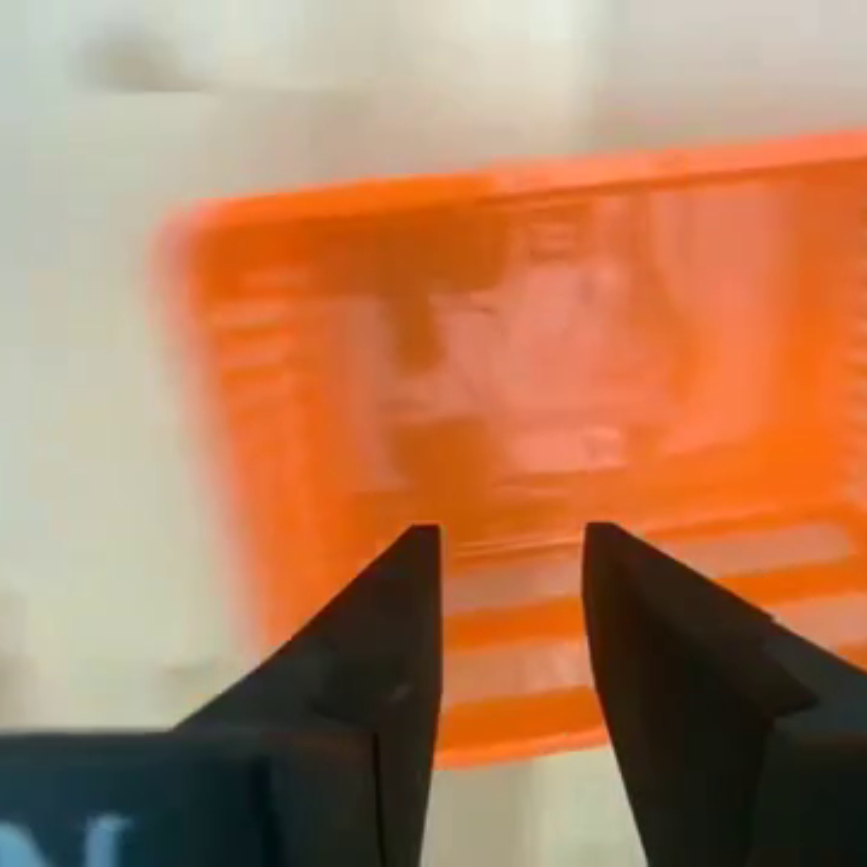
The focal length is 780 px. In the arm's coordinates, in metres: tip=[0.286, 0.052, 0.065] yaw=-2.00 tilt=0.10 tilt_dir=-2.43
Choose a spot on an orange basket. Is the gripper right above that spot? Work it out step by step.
Orange basket: at (745, 348)
Where the gripper would land: (466, 383)
Gap right in the image ≈ 0.068 m
Gap up in the image ≈ 0.006 m
Image right, in the arm's axes = (cos(yaw), sin(yaw)) = (cos(-2.00), sin(-2.00)) = (-0.416, -0.909)
Image up, in the arm's axes = (-sin(yaw), cos(yaw)) = (0.909, -0.416)
Move = gap right · image right + gap up · image up = 0.068 · (-0.416, -0.909) + 0.006 · (0.909, -0.416) = (-0.023, -0.064) m
Goal = tip + move = (0.286, 0.052) + (-0.023, -0.064) = (0.263, -0.012) m
Distance to move = √((-0.023)² + (-0.064)²) = 0.068 m
Lined up (within 0.02 m)? 0.068 ≥ 0.02, so no
